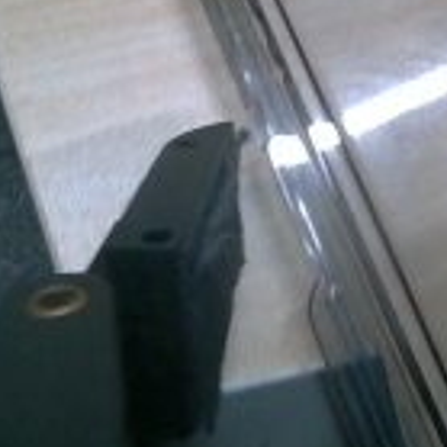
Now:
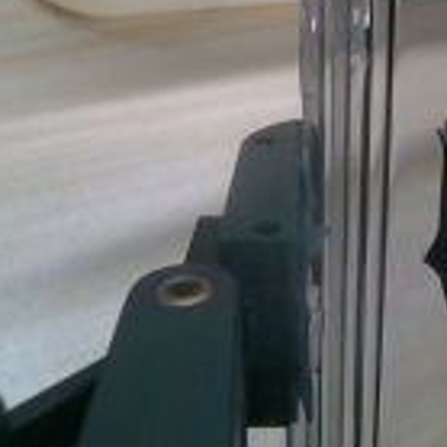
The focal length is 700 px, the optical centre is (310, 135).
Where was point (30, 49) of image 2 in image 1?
out of view
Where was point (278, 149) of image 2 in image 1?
on the gripper
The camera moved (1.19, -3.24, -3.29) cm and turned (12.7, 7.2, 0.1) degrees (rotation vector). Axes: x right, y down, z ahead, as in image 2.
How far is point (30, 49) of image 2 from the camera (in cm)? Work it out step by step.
In image 1: out of view, so can't triangulate
Depth by eye ≈ 18.8 cm
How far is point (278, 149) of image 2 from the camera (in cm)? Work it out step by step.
In image 1: it moves with the camera, so can't triangulate
Depth by eye ≈ 9.6 cm
